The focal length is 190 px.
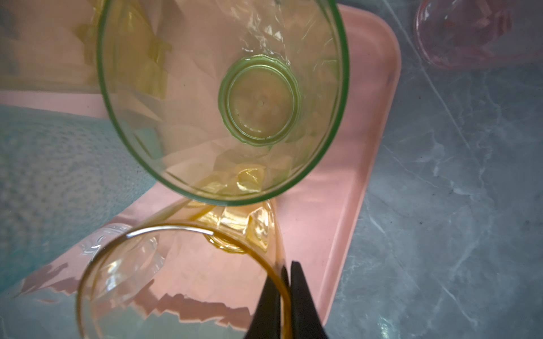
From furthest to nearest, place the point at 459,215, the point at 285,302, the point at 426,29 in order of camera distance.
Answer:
1. the point at 459,215
2. the point at 426,29
3. the point at 285,302

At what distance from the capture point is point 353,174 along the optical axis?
0.16 meters

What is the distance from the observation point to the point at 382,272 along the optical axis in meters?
0.18

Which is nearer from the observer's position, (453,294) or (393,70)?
(393,70)

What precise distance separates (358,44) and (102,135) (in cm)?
17.9

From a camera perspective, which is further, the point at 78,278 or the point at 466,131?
the point at 78,278

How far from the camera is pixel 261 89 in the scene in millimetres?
147

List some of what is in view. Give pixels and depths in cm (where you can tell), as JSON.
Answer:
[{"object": "pink tumbler", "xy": [461, 35], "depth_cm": 14.3}, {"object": "short amber tumbler", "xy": [181, 282]}, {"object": "green tumbler", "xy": [262, 102], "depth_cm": 14.9}]

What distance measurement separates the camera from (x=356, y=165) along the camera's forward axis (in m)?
0.16

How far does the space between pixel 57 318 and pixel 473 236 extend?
16.60 inches

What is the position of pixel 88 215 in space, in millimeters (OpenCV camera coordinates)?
(-100, 25, 97)

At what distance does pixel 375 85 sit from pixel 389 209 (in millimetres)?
101

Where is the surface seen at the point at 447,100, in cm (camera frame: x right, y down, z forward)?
(13.0, -4.7, 15.2)

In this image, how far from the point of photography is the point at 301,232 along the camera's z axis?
17.4 centimetres

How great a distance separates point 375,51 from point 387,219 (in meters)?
0.13

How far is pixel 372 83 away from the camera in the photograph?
0.15 metres

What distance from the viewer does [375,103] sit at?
15.0cm

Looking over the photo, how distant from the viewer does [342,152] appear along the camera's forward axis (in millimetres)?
158
